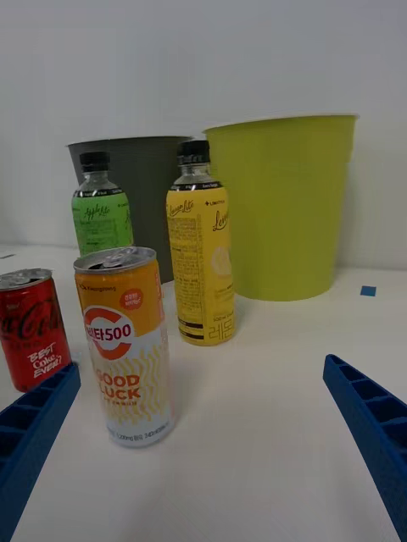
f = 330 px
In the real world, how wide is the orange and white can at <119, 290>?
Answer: 5.1 centimeters wide.
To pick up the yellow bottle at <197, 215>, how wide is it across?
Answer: 5.9 centimeters, roughly.
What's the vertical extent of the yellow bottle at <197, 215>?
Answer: It stands 20.1 centimeters high.
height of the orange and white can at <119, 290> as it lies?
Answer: It stands 13.4 centimeters high.
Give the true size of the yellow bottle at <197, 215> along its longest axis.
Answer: Around 20.6 centimeters, longest side.
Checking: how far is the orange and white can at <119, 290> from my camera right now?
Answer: Its depth is about 19.3 centimeters.
